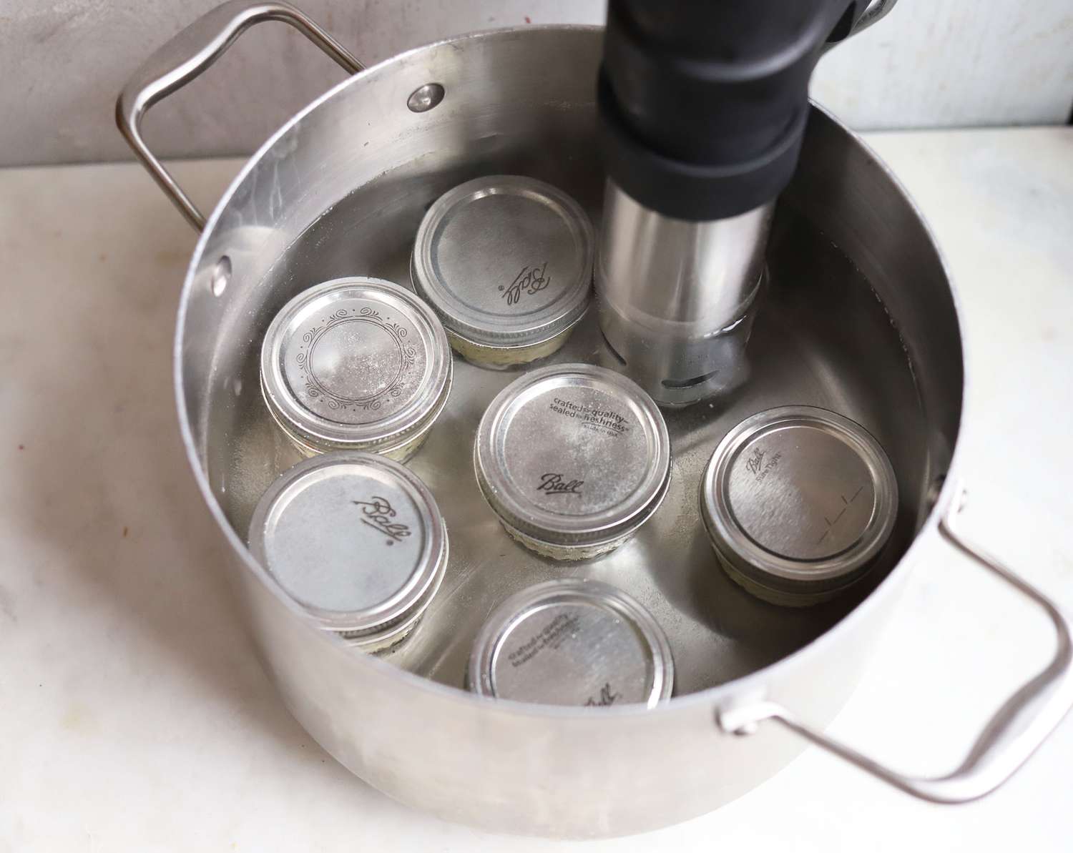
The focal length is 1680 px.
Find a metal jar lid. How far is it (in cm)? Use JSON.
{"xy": [573, 648], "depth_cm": 63.5}
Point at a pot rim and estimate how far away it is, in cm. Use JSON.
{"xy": [511, 705], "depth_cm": 52.4}
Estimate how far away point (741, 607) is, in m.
0.69
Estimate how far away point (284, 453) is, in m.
0.71
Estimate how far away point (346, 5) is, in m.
0.75
